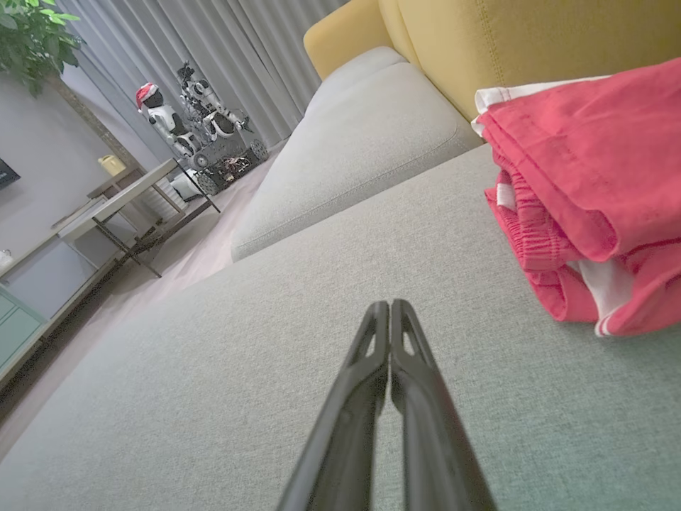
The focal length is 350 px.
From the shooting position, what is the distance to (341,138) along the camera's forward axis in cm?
83.4

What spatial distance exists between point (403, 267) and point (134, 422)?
0.957 feet

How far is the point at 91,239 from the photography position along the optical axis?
2.60m

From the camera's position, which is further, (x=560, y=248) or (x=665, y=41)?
(x=665, y=41)

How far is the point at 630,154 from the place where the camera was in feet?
0.50

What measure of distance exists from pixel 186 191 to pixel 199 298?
3542 millimetres

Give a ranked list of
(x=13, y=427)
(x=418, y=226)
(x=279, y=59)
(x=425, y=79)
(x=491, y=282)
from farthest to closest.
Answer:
(x=279, y=59)
(x=13, y=427)
(x=425, y=79)
(x=418, y=226)
(x=491, y=282)

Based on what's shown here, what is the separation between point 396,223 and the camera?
0.35m

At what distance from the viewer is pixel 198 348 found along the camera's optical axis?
1.238ft

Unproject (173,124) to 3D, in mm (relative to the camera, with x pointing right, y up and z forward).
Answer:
(-1553, 1221, 3590)

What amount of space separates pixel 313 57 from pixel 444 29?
7.883 ft

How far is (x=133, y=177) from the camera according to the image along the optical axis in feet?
10.30

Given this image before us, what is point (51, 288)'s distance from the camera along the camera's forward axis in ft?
7.36

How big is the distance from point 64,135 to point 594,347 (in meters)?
3.92

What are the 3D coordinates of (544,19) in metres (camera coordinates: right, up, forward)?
(0.265, 0.310, 0.442)

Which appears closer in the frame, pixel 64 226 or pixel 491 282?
pixel 491 282

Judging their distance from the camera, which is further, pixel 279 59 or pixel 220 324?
pixel 279 59

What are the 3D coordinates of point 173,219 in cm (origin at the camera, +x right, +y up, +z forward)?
(-150.8, 31.7, 343.3)

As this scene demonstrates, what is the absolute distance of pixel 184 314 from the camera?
48.0cm

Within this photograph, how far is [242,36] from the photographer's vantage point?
3.45 meters

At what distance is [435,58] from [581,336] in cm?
89.2

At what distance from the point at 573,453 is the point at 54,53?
3916mm

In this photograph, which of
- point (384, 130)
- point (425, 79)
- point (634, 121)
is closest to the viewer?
point (634, 121)
